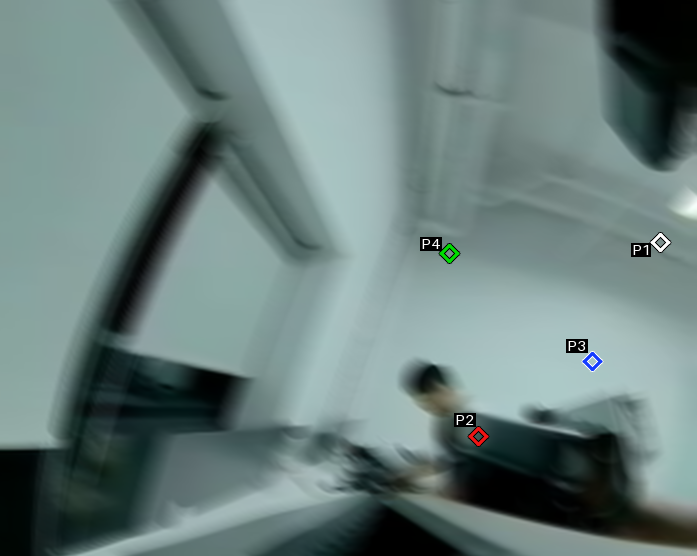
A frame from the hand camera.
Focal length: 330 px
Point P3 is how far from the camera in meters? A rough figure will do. 2.3
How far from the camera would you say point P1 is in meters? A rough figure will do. 2.4
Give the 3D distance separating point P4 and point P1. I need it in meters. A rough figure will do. 2.1
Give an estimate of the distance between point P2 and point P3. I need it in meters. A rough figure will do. 3.0
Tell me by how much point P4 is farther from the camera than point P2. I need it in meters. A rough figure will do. 2.5
